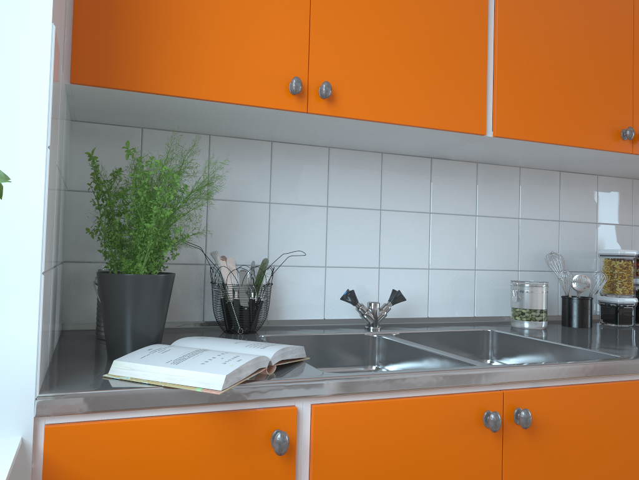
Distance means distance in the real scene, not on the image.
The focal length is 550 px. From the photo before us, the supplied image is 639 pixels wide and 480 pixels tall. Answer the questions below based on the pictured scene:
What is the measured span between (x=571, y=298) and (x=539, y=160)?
18.3 inches

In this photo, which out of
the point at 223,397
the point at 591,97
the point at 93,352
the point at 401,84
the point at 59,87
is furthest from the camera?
the point at 591,97

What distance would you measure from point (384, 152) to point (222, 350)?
985 millimetres

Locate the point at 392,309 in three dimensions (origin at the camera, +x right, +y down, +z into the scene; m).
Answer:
(0.29, 0.24, 1.79)

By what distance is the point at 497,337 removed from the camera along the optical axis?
5.50 feet

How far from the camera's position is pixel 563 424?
116cm

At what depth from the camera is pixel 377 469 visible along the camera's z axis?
39.6 inches

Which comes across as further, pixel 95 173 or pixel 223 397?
pixel 95 173

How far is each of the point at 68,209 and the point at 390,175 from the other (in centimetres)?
97

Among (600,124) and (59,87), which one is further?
(600,124)

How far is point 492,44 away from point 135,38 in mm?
949

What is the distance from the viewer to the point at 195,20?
1.22 meters

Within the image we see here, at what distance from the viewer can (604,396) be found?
3.96 ft

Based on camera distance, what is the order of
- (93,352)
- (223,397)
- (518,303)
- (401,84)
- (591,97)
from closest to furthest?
(223,397) < (93,352) < (401,84) < (591,97) < (518,303)

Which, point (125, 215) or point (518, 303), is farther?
point (518, 303)

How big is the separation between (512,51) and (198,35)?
87 cm

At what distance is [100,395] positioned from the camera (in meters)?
0.84

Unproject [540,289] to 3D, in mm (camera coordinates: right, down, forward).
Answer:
(745, 175, 1733)

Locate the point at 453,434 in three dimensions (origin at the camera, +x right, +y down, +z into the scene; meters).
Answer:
(0.29, 0.39, 1.06)

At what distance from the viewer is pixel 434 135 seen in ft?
4.99

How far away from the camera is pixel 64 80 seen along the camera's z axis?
1.13 metres

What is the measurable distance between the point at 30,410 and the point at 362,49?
1.05m

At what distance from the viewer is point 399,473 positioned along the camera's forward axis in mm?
1020
